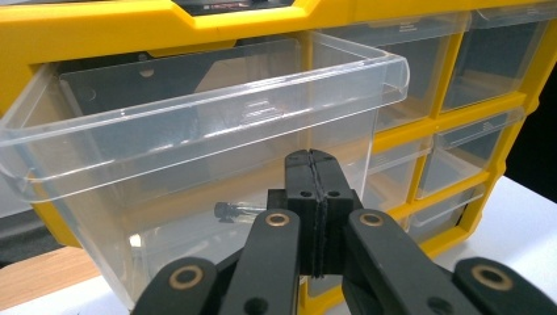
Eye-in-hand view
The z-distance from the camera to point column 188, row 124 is 7 centimeters.
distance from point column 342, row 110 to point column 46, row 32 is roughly 10 centimeters
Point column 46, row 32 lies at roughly 10 centimeters from the camera.
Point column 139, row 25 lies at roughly 11 centimeters from the camera.
